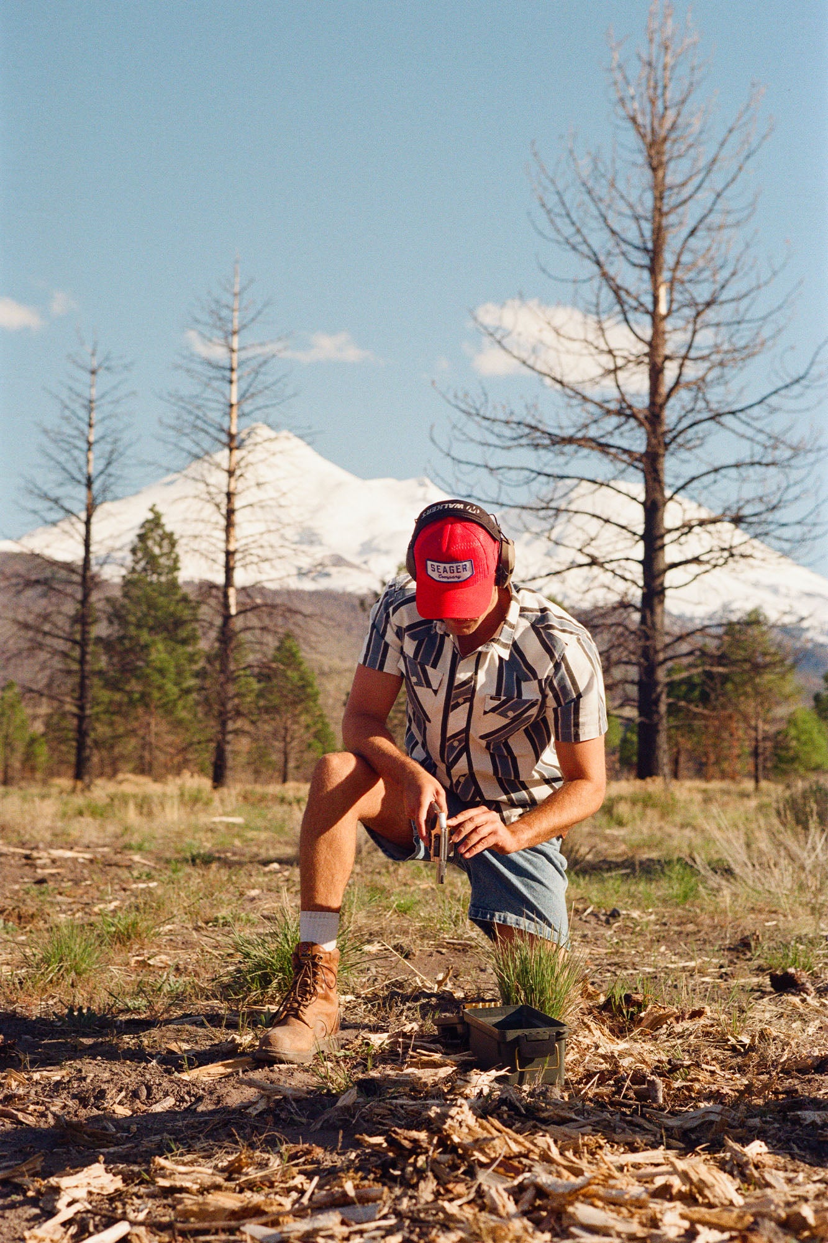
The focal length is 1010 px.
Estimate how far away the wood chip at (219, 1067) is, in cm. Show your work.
Opposite edges: (180, 1078), (253, 1059)
True size ≈ 22.4 cm
Size in the image = √((253 − 180)² + (1078 − 1059)²) = 75 px
Distance = focal length × true size ÷ size in the image = 1010 × 22.4 ÷ 75 = 301.7 cm
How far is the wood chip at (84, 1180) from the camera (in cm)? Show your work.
Opposite edges: (46, 1182), (123, 1187)
True size ≈ 17.1 cm
Size in the image = √((123 − 46)² + (1187 − 1182)²) = 77 px
Distance = focal length × true size ÷ size in the image = 1010 × 17.1 ÷ 77 = 224.3 cm
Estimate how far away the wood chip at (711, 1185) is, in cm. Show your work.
Opposite edges: (672, 1159), (741, 1205)
True size ≈ 17.7 cm
Size in the image = √((741 − 672)² + (1205 − 1159)²) = 83 px
Distance = focal length × true size ÷ size in the image = 1010 × 17.7 ÷ 83 = 215.4 cm
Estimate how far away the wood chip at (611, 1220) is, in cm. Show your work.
Opposite edges: (566, 1209), (646, 1236)
True size ≈ 16.6 cm
Size in the image = √((646 − 566)² + (1236 − 1209)²) = 84 px
Distance = focal length × true size ÷ size in the image = 1010 × 16.6 ÷ 84 = 199.6 cm
